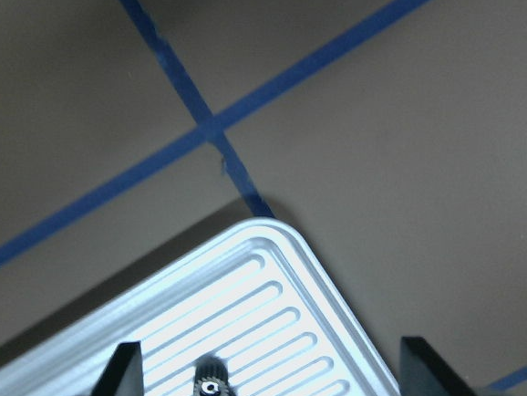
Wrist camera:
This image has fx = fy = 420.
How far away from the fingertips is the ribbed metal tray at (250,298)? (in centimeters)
Approximately 9.1cm

